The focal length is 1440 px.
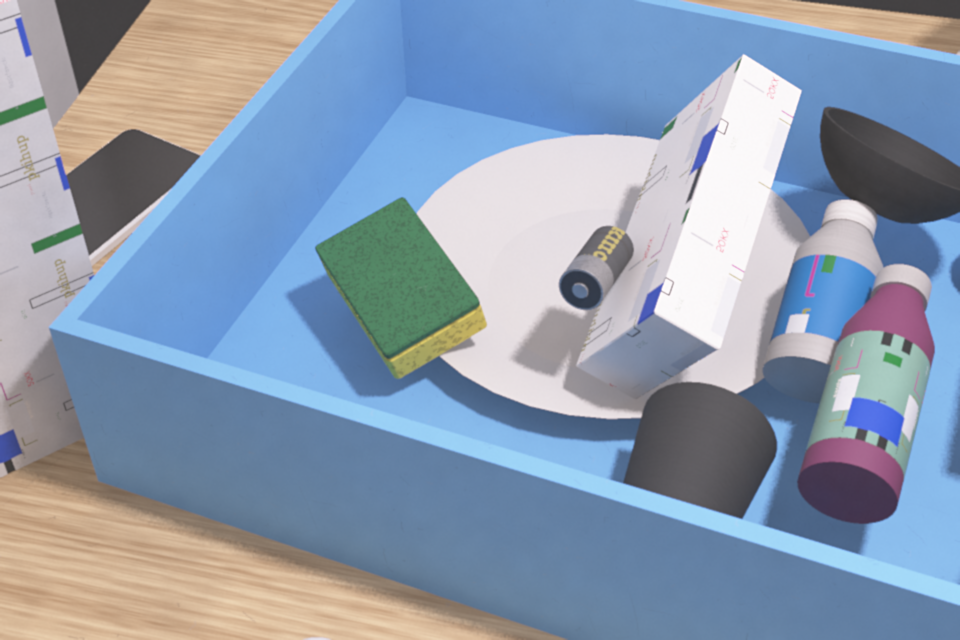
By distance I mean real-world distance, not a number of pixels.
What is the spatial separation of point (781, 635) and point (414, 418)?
26.2 centimetres

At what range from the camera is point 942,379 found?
0.837 meters

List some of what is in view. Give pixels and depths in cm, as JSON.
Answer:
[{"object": "bottle", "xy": [871, 403], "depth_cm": 70.1}, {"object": "box", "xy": [692, 231], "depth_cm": 75.3}]

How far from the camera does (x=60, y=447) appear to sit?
81.6 centimetres

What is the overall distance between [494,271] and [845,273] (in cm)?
22.4

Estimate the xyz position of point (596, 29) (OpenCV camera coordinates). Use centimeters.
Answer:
(7.7, -19.1, 94.7)

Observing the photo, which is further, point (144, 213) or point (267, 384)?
point (144, 213)

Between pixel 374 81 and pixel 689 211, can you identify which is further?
pixel 374 81

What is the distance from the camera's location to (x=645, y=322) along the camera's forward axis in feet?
2.416

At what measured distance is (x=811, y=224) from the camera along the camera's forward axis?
3.080 feet

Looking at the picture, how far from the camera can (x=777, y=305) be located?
863 millimetres

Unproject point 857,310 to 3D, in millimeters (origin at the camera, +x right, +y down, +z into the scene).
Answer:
(206, -5, 785)

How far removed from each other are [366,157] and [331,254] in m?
0.171

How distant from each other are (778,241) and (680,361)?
180 mm

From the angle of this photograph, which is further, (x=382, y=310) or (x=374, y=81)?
(x=374, y=81)

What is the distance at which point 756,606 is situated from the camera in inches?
25.26

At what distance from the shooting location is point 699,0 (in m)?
1.141

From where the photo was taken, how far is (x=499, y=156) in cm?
95.9
